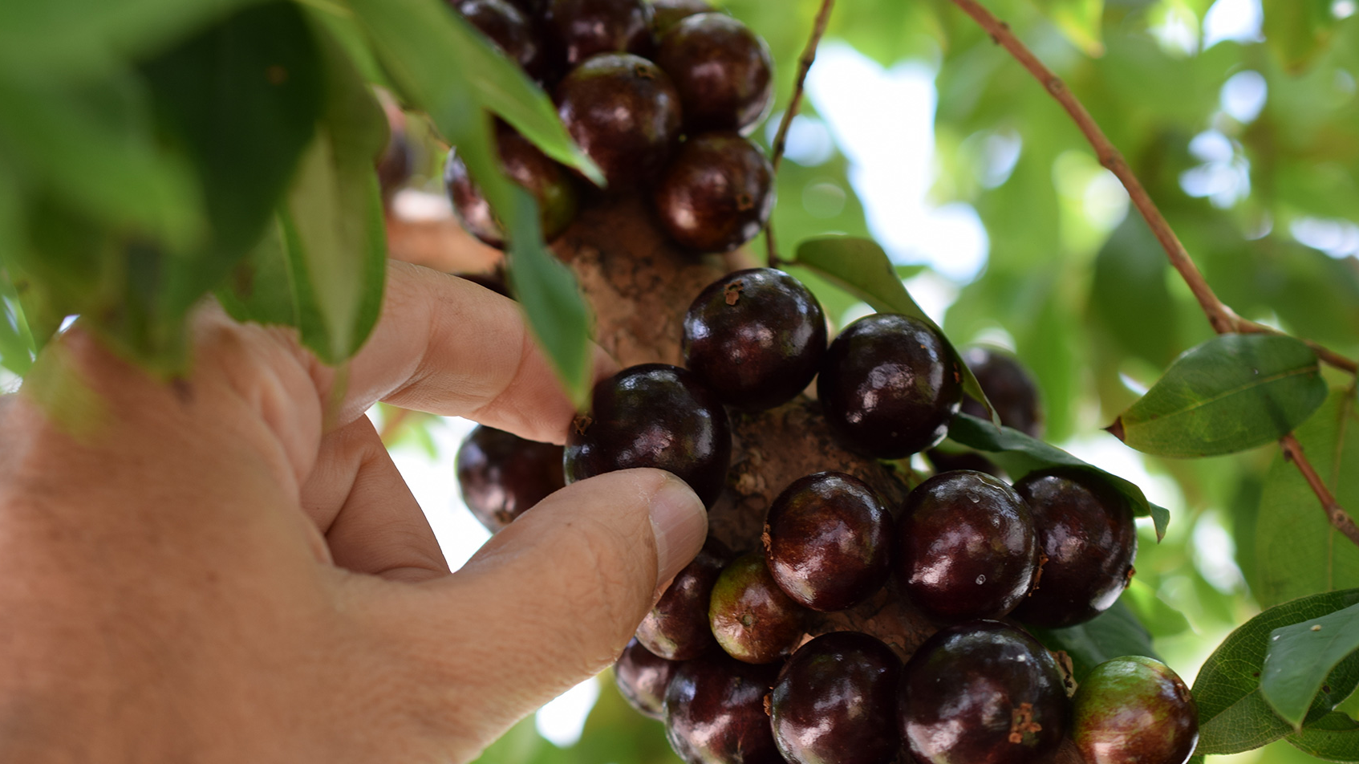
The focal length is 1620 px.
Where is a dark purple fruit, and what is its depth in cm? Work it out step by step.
Pixel: (983, 705)
Edges: (914, 654), (1052, 760)
Apparent size = sqrt((1052 - 914)^2 + (760 - 654)^2) = 174 px
True size ≈ 2.5 cm
Depth = focal length * true size / apparent size = 1620 * 2.5 / 174 = 23.3 cm
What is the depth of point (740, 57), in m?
0.294
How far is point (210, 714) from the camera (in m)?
0.200
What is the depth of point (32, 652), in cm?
19.9
